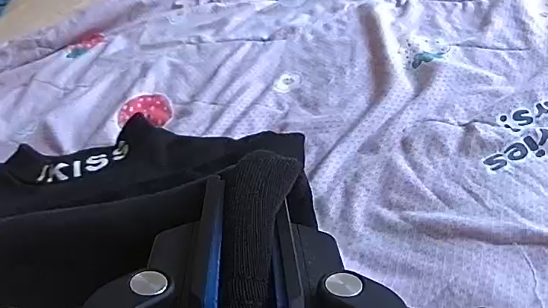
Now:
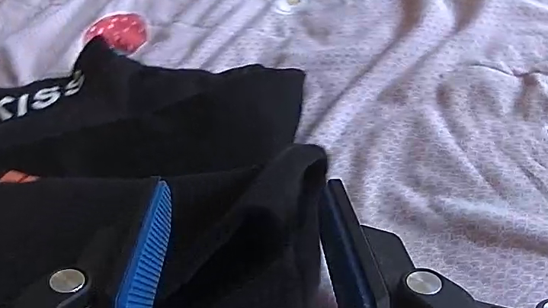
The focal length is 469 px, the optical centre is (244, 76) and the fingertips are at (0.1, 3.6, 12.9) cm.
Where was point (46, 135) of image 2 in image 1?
[103, 190]
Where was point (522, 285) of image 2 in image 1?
[466, 259]
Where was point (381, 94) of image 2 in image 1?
[361, 147]
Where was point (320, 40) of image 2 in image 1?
[312, 110]
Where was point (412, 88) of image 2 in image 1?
[383, 141]
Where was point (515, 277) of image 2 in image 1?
[461, 255]
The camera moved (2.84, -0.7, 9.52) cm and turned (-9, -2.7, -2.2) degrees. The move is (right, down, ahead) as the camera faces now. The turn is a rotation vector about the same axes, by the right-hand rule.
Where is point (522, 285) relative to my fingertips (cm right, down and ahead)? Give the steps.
Match in image 1: (466, 259)
Lens distortion: large, but it mostly cancels out here
Corrected for the turn = (466, 259) rotated by (9, 2.7, 2.2) degrees = (476, 190)
Parallax in y = 190 − 285 = -95 px
Pixels from centre = 190 − 76 = 114 px
Depth = (focal length × move down − pixels from centre × move ahead) ÷ parallax = (469 × (-0.7) − 114 × 9.52) ÷ (-95) = (-328.3 − 1085.28) ÷ (-95) = -1413.58 ÷ (-95) = 14.9 cm
Right of the camera ≈ 11.1 cm
Down from the camera ≈ 8.3 cm
Offset = (right, down, depth) − fingertips = (11.1, 8.3, 14.9) − (0.1, 3.6, 12.9) = (11.0, 4.7, 2.0) cm
Between the fingers? no
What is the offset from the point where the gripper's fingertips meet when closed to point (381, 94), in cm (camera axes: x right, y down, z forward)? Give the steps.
Match in image 1: (361, 147)
Lens distortion: too large to triangulate
Depth by eye ≈ 25.3 cm
Right of the camera ≈ 7.6 cm
Down from the camera ≈ 1.0 cm
Offset = (right, down, depth) − fingertips = (7.6, 1.0, 25.3) − (0.1, 3.6, 12.9) = (7.5, -2.6, 12.4) cm
Between the fingers? no
